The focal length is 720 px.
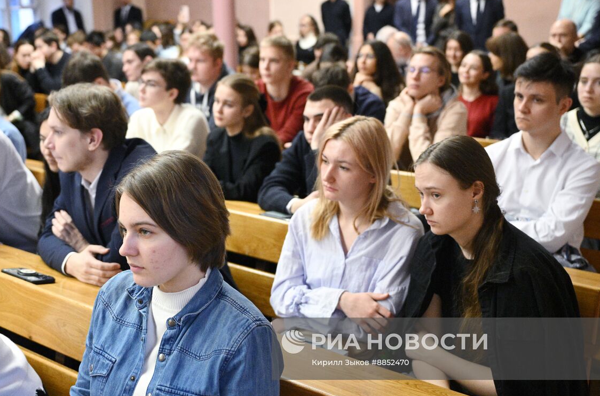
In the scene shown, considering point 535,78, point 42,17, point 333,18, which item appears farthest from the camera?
point 42,17

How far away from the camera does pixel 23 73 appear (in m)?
8.10

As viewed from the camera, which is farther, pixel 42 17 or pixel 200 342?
pixel 42 17

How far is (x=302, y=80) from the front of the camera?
5.05 meters

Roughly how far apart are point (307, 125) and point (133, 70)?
2.85 m

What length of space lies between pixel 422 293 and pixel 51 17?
13.0 meters

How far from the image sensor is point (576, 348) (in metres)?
2.05

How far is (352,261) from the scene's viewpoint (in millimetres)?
2361

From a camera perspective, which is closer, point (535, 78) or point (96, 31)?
point (535, 78)

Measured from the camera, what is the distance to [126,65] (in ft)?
19.0

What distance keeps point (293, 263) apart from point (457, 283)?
56 cm

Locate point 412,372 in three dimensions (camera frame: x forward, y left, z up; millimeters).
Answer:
(2274, -349, -544)

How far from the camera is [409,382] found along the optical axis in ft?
5.57

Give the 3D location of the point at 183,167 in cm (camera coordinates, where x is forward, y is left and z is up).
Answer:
(158, 26, 7)

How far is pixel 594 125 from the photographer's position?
3896 millimetres

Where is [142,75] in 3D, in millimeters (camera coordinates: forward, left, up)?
(4309, 948, 736)

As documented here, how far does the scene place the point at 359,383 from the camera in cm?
168

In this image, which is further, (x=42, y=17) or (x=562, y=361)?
(x=42, y=17)

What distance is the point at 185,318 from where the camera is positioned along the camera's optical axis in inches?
62.3

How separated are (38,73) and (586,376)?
6922mm

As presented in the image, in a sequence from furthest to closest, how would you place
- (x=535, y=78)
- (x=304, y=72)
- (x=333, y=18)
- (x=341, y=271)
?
(x=333, y=18)
(x=304, y=72)
(x=535, y=78)
(x=341, y=271)

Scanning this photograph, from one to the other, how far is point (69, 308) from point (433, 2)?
848cm

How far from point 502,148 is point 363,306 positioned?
46.3 inches
